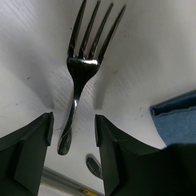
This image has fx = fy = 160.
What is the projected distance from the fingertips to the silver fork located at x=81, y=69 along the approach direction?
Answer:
1.1 cm
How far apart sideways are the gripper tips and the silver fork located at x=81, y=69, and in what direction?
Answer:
Right 0.8 cm
